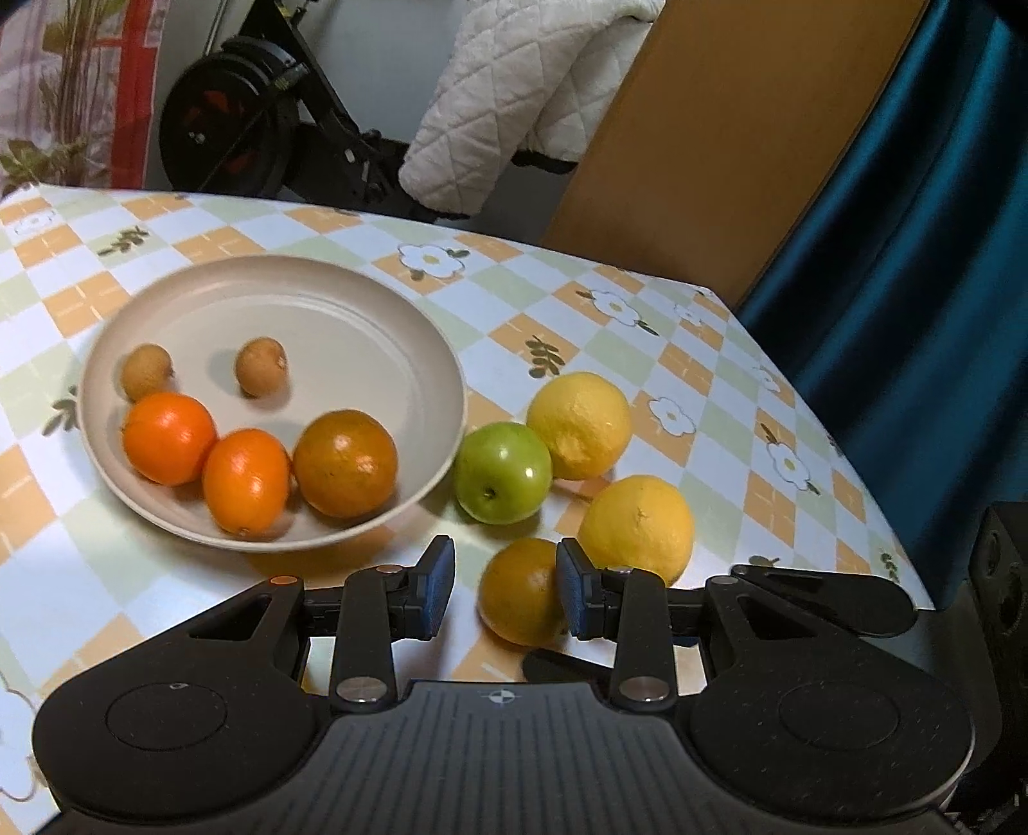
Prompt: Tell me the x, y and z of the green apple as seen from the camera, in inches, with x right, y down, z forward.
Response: 0.0, 0.6, 8.0

